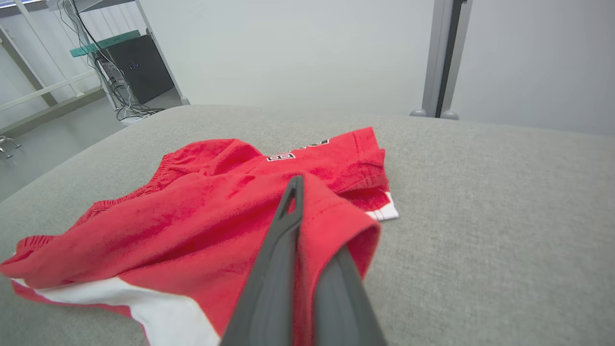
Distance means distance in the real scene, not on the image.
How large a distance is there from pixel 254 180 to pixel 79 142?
8.564 ft

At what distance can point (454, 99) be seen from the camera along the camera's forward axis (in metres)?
0.545

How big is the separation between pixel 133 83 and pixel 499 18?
2.192 meters

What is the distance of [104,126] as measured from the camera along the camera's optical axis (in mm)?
2033

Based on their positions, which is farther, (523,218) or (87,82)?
(87,82)

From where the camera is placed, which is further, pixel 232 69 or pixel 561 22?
pixel 232 69

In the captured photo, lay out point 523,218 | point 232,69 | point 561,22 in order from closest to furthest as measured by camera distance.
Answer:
point 523,218 → point 561,22 → point 232,69

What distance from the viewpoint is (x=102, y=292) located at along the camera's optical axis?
14.9 cm

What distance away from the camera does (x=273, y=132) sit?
1.154ft

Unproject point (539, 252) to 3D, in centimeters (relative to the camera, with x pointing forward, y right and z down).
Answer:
(15.0, 15.6, 5.5)

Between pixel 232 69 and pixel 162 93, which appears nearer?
pixel 232 69

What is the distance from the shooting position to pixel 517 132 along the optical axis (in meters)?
0.274

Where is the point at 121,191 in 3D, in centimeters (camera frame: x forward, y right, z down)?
(29.2, -23.4, 2.6)

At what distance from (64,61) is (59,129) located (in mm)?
689

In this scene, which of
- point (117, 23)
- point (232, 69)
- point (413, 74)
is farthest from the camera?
point (117, 23)

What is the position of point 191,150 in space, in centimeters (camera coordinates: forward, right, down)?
(27.3, -13.3, -2.3)

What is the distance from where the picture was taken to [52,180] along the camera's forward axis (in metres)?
0.359

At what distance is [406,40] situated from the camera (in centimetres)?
51.8

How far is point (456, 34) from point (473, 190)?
433 mm

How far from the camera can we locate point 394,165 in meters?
0.243

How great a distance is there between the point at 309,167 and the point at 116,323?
0.185m

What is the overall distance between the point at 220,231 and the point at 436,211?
16.6 centimetres

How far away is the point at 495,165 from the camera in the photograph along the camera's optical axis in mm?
223
